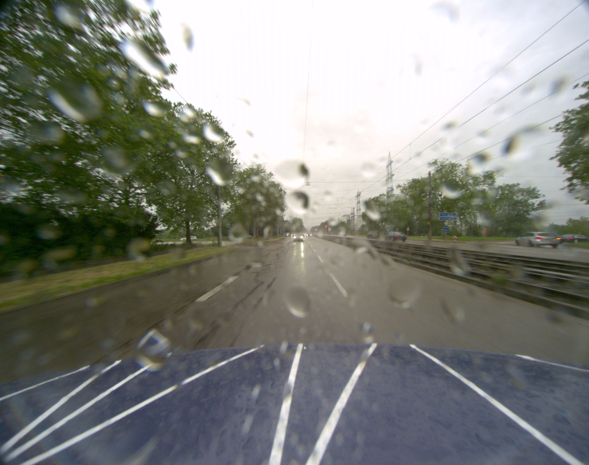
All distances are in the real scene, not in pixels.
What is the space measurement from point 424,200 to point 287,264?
125 ft

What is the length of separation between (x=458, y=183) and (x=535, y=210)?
109 ft

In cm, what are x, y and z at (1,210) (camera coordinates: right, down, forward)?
(-1459, -111, 1140)

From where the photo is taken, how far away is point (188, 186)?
2781cm

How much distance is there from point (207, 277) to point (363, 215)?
71.8m

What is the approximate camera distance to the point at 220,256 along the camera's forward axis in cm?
1696

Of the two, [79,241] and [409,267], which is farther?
[79,241]

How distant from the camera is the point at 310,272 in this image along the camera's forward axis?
9.16m

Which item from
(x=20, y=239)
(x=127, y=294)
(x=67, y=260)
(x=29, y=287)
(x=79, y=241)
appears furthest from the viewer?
(x=79, y=241)

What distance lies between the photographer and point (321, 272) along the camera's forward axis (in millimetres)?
9020

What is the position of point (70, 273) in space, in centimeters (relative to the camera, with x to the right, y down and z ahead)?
(-1030, 189, 1040)

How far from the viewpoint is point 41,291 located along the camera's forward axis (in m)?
6.89

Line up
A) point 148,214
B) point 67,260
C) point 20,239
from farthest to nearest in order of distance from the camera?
point 148,214 → point 67,260 → point 20,239

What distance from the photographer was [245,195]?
49.1 meters

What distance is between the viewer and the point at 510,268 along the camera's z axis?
8.67 meters

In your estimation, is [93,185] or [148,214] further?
[148,214]

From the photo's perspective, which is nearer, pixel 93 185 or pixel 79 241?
pixel 93 185

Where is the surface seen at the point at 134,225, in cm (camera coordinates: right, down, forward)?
(-1500, -65, 2107)

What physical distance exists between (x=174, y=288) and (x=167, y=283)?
1.02 metres

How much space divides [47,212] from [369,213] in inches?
2621

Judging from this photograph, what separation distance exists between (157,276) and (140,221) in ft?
52.9

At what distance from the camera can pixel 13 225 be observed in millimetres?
11823

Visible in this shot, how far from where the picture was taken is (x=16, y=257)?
11000 millimetres
